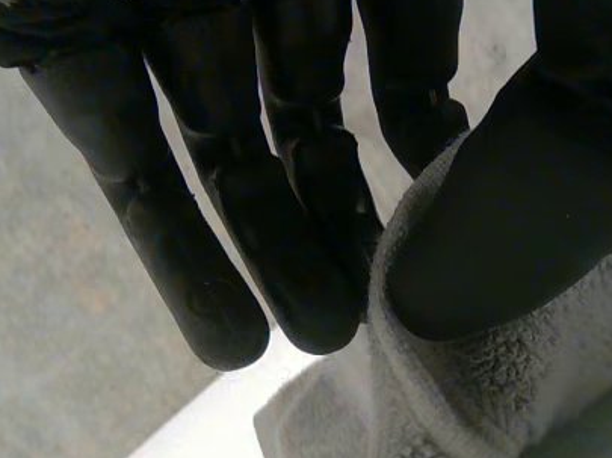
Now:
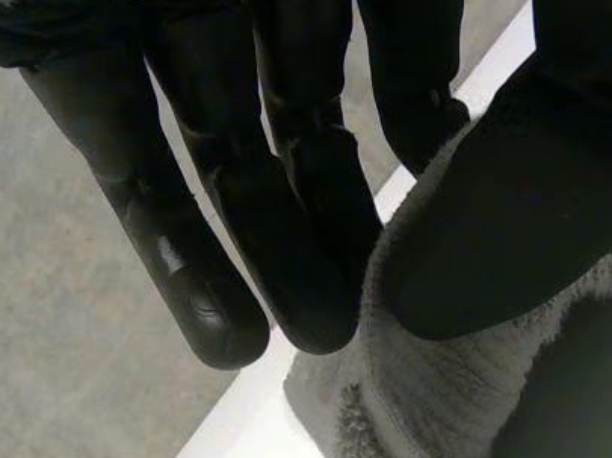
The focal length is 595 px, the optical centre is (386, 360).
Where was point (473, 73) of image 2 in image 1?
hidden
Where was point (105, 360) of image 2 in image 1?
[75, 349]
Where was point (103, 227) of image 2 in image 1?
[102, 217]
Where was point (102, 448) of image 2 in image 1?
[53, 436]
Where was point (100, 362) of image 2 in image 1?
[70, 349]
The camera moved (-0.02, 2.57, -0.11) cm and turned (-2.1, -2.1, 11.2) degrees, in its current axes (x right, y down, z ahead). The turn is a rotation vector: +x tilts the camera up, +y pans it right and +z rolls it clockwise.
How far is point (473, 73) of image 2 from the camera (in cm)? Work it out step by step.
Same point in image 1: hidden, so can't triangulate
Depth by eye ≈ 67.7 cm
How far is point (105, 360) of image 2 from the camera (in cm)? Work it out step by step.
Same point in image 1: (75, 349)
Lens distortion: small
Without the rotation = (75, 349) rotated by (2.1, 2.1, -11.2) degrees = (104, 385)
Parallax in y = 385 - 360 = 25 px
Pixels from centre = 385 - 360 = 25 px
Depth = (focal length × move down - pixels from centre × move ahead) / parallax = (595 × 2.57 - 25 × (-0.11)) / 25 = (1529.15 - (-2.75)) / 25 = 1531.9 / 25 = 61.3 cm
